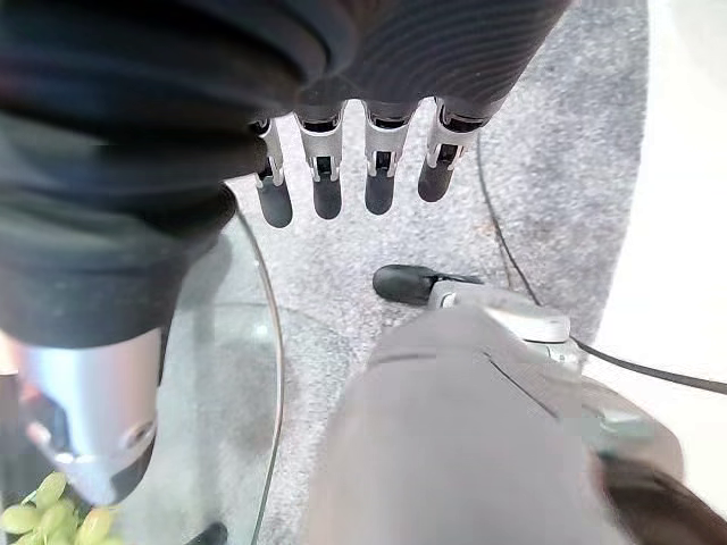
The vector from the surface at (x=225, y=358) to the surface at (x=502, y=63) has a length of 0.704 m.
Going straight from the surface at (x=200, y=34) to the surface at (x=135, y=397) covers 0.052 m.
The surface at (x=533, y=60) is at a depth of 0.601 m.
The z-distance from the camera to the surface at (x=502, y=63) is 0.075 m.
The camera is separated from the surface at (x=191, y=419) by 0.719 m.
